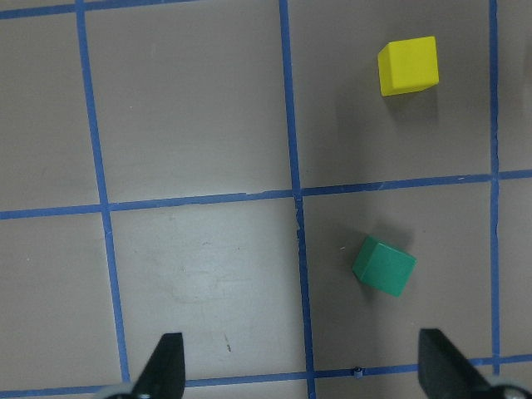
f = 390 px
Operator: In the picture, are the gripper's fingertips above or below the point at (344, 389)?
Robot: above
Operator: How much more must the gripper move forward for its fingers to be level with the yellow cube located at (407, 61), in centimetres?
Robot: 27.5 cm
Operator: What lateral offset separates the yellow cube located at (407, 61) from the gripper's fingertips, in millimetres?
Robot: right by 135 mm
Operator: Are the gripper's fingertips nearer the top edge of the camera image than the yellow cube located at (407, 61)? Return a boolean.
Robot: false
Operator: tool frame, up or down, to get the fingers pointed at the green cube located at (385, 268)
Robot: down
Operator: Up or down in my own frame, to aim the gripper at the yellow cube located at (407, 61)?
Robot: up
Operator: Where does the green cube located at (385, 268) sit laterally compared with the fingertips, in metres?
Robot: right by 0.117 m
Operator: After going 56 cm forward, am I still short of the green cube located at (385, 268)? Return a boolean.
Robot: false
